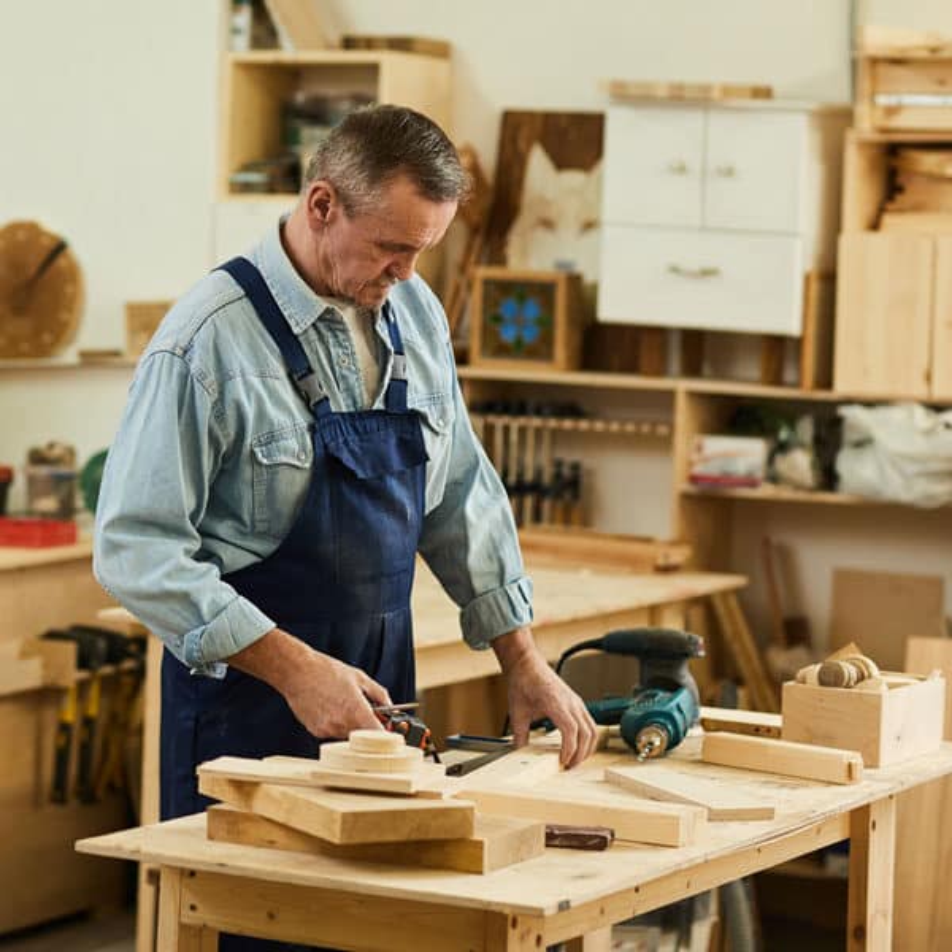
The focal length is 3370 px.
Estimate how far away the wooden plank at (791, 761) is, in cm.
495.4
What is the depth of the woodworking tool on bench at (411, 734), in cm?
448.2
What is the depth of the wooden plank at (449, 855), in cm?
399.1
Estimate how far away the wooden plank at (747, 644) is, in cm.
957.3
